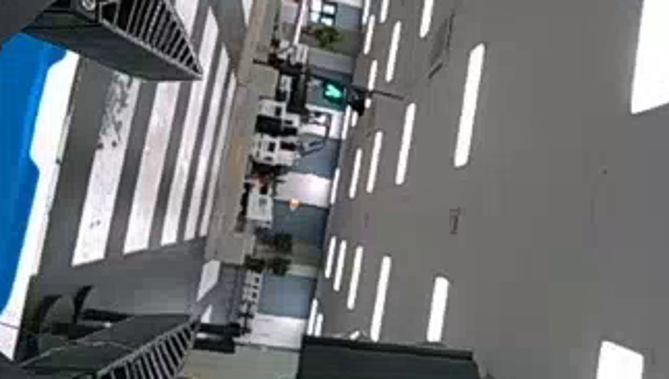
Query: how much farther is pixel (419, 235) compared to pixel (469, 160)
Report lengths in feet. Tell me briefly.
Result: The gap is 3.6 ft.
Query: how much farther is pixel (415, 83) compared to pixel (562, 264)
Report lengths in feet. Tell me briefly.
Result: The gap is 13.5 ft.
Query: how much farther is pixel (119, 303) compared to pixel (614, 264)
Report lengths in feet. Tell me briefly.
Result: The gap is 2.8 ft.
Query: How far is pixel (460, 48) from where the picture was taken, in feet? Tell me briefly.
Result: That's 16.5 ft.
